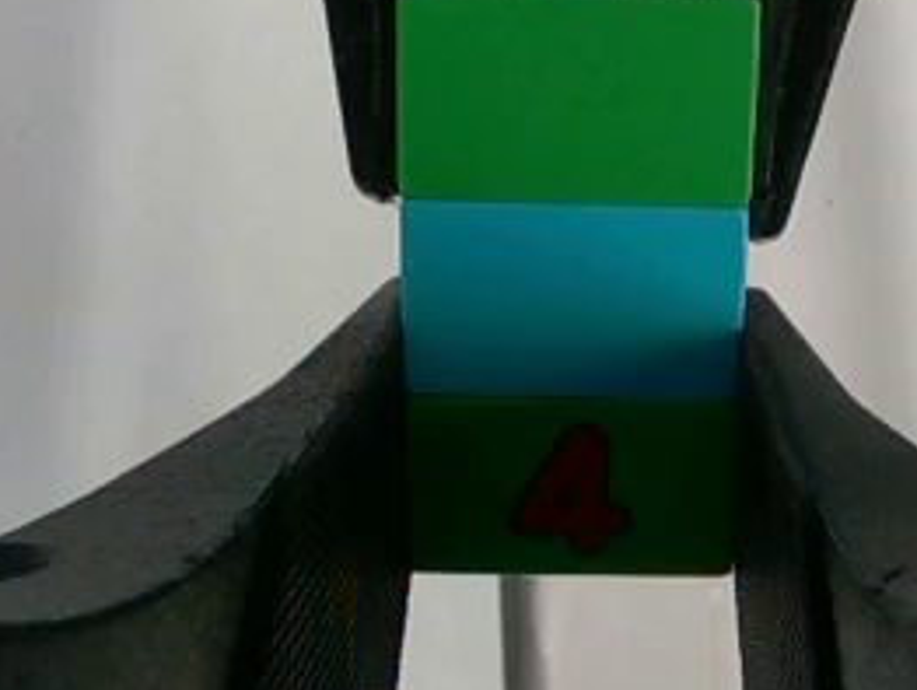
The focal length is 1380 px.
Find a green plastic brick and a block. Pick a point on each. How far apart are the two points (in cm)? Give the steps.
Green plastic brick: at (586, 82), depth ≈ 11.9 cm
Block: at (523, 485), depth ≈ 12.9 cm
Difference across the image ≈ 3.8 cm
Depth difference = 12.9 − 11.9 = 1.0 cm
Distance = √(difference across the image² + depth difference²) = √(3.8² + 1.0²) = 3.9 cm
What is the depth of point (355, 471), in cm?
10.6
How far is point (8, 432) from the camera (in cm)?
32.4
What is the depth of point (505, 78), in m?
0.119
